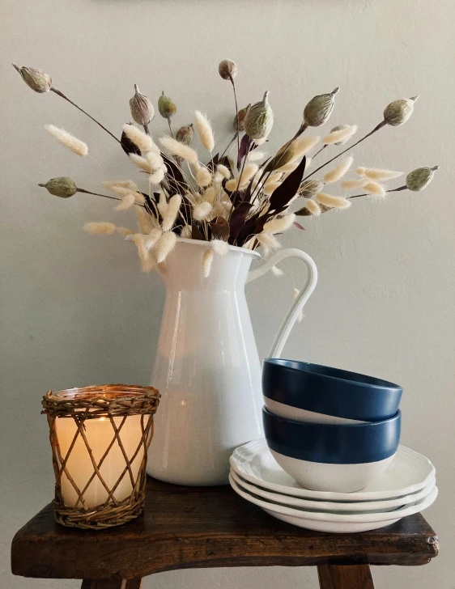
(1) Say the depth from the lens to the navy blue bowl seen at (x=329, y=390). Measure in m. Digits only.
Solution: 0.698
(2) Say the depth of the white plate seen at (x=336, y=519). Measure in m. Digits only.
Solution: 0.674
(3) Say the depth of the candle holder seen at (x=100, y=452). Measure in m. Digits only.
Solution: 0.726
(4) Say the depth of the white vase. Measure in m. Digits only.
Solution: 0.831
